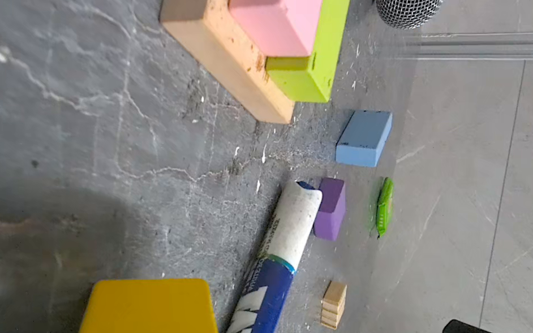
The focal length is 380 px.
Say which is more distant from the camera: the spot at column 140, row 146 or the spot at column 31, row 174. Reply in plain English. When the spot at column 140, row 146 and the spot at column 31, row 174 are compared by camera distance, the farther is the spot at column 140, row 146.
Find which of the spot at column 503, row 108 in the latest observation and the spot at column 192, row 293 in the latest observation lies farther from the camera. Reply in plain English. Of the spot at column 503, row 108 in the latest observation and the spot at column 192, row 293 in the latest observation, the camera is farther from the spot at column 503, row 108 in the latest observation.
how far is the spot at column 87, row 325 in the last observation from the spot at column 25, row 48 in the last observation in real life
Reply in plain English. The distance of the spot at column 25, row 48 in the last observation from the spot at column 87, row 325 in the last observation is about 5 centimetres.
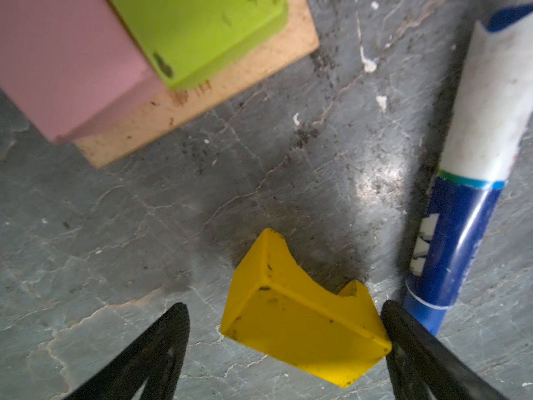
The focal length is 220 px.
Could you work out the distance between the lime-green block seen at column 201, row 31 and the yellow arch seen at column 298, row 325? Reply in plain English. Straight-line distance, the lime-green block seen at column 201, row 31 to the yellow arch seen at column 298, row 325: 8 centimetres.
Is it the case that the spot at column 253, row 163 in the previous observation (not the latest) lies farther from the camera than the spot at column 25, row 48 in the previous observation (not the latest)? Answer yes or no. yes
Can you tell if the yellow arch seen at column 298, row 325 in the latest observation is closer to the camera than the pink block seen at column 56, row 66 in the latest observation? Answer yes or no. no
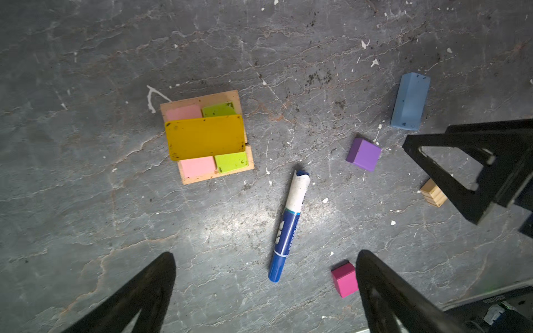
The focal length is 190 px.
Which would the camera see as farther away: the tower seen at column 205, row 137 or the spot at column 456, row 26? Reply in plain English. When the tower seen at column 205, row 137 and the spot at column 456, row 26 are compared by camera distance, the farther is the spot at column 456, row 26.
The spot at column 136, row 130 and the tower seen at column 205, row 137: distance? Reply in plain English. The direct distance between the spot at column 136, row 130 and the tower seen at column 205, row 137 works out to 10 centimetres.
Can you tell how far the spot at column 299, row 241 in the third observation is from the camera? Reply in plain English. The image puts the spot at column 299, row 241 in the third observation at a depth of 24 centimetres.
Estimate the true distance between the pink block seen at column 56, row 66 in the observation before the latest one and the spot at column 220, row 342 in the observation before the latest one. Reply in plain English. The pink block seen at column 56, row 66 in the observation before the latest one and the spot at column 220, row 342 in the observation before the latest one sit about 13 centimetres from each other.
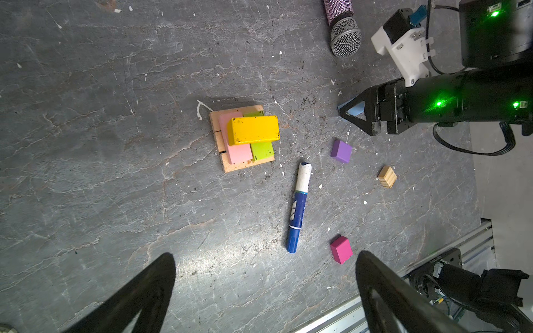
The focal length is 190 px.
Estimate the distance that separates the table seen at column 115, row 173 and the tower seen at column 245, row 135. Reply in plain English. From the table seen at column 115, row 173 to the tower seen at column 245, row 135 it is 15 centimetres.
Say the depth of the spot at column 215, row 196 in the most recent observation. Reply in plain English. By my estimate, the spot at column 215, row 196 in the most recent observation is 25 centimetres from the camera.
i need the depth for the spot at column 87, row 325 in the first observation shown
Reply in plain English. The camera depth at the spot at column 87, row 325 in the first observation shown is 7 centimetres.
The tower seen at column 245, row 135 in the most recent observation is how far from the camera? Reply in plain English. From where the picture was taken, the tower seen at column 245, row 135 in the most recent observation is about 21 centimetres away.
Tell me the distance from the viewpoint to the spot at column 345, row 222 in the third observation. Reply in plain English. The spot at column 345, row 222 in the third observation lies at roughly 25 centimetres from the camera.
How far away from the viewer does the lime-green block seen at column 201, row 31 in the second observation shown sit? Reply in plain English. The lime-green block seen at column 201, row 31 in the second observation shown sits 4 centimetres from the camera.
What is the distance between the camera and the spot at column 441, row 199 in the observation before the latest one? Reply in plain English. The spot at column 441, row 199 in the observation before the latest one has a depth from the camera of 26 centimetres.
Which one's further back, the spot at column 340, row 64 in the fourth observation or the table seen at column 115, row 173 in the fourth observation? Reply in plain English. Seen from the camera, of the spot at column 340, row 64 in the fourth observation and the table seen at column 115, row 173 in the fourth observation the further one is the spot at column 340, row 64 in the fourth observation.
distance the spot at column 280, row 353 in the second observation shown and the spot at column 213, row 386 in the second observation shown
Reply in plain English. distance from the spot at column 280, row 353 in the second observation shown to the spot at column 213, row 386 in the second observation shown is roughly 9 centimetres
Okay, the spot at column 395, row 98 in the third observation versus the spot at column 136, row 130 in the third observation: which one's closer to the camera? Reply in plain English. Between the spot at column 136, row 130 in the third observation and the spot at column 395, row 98 in the third observation, the nearer to the camera turns out to be the spot at column 136, row 130 in the third observation.
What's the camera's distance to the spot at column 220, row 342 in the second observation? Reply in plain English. The camera sees the spot at column 220, row 342 in the second observation at a depth of 13 centimetres.
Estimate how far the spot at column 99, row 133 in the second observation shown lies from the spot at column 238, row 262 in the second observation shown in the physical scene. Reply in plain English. The spot at column 238, row 262 in the second observation shown and the spot at column 99, row 133 in the second observation shown are 7 centimetres apart.
